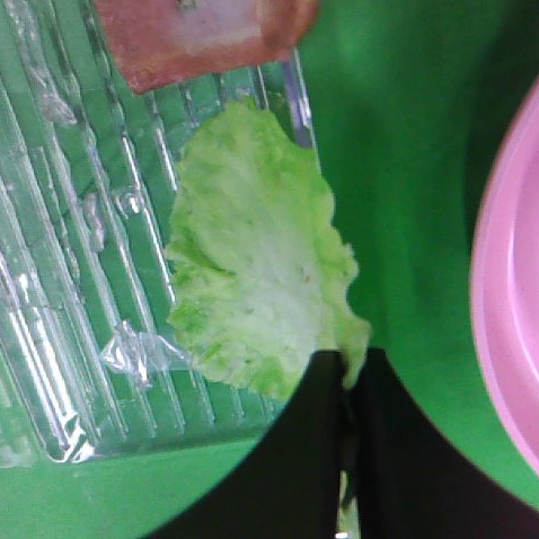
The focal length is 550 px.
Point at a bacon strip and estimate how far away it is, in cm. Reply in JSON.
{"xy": [201, 32], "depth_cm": 15.9}
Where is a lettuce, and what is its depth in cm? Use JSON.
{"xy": [250, 257], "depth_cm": 16.3}
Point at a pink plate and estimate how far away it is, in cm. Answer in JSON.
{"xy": [527, 371], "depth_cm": 17.7}
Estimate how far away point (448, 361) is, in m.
0.19
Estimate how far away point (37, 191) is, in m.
0.18
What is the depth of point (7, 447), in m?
0.21
